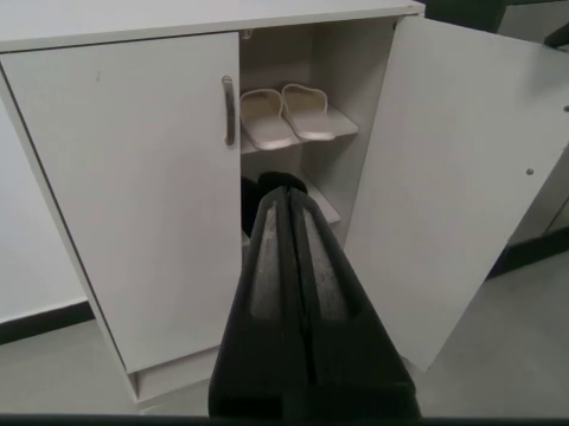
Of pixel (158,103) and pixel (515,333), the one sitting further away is pixel (515,333).
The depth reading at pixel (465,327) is 99 centimeters.
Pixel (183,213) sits 50 centimeters from the camera.
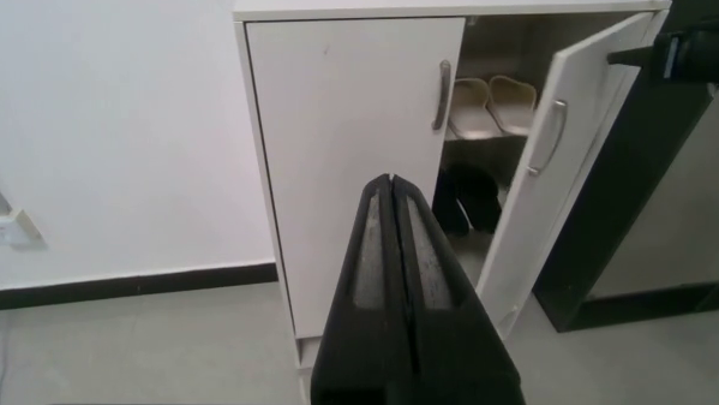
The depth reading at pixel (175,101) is 68 centimeters.
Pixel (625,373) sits 86 centimeters from the camera.
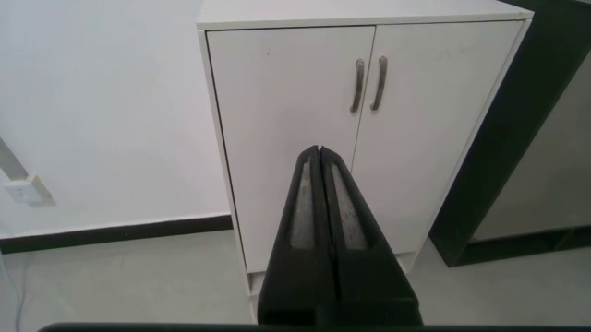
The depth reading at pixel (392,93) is 48 centimeters.
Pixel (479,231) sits 80 centimeters from the camera.
